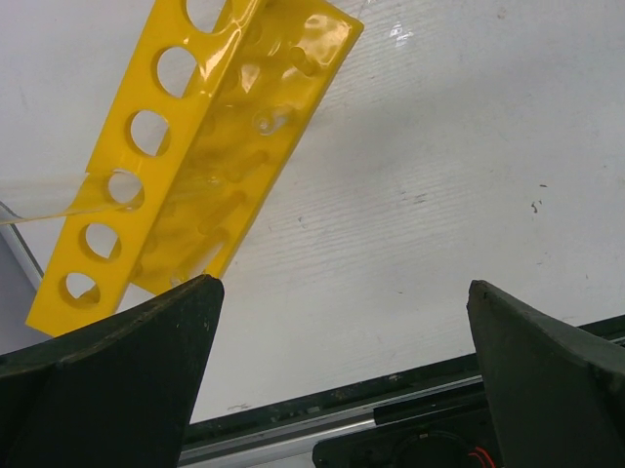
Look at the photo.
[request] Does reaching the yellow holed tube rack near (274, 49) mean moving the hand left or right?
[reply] Left.
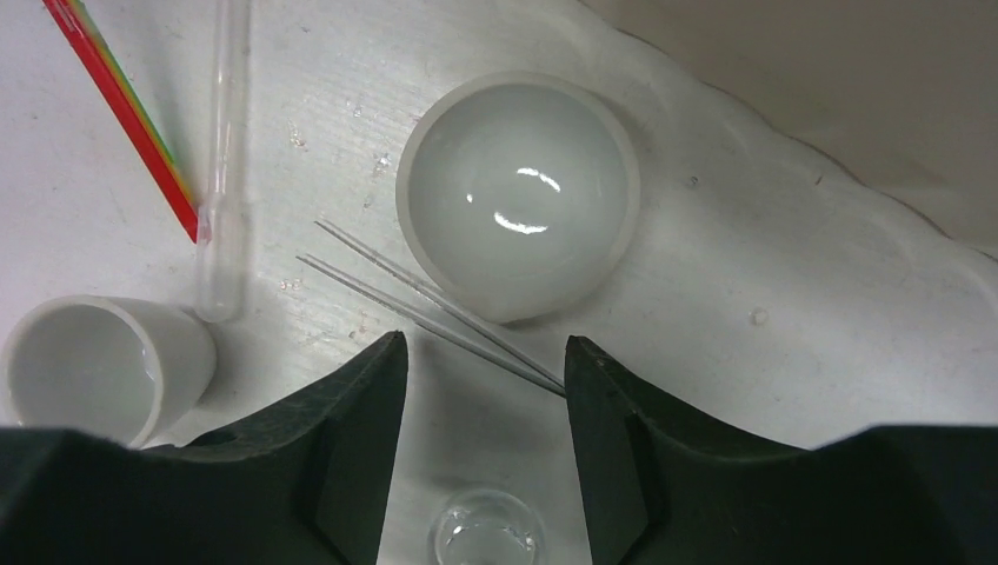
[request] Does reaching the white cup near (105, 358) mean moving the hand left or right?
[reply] Left.
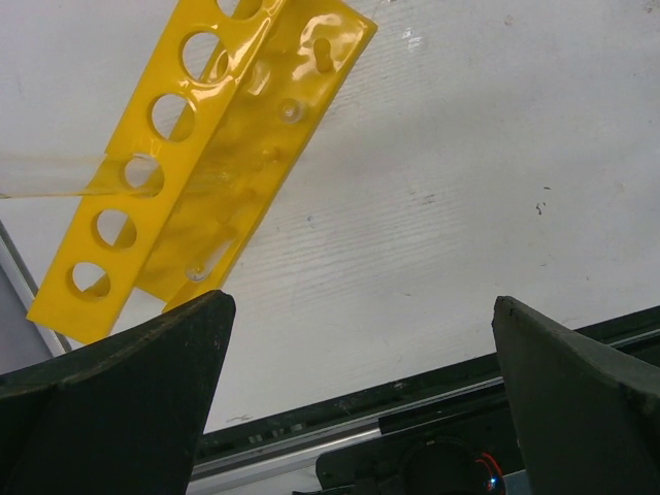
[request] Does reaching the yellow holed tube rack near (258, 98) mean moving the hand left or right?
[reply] Left.
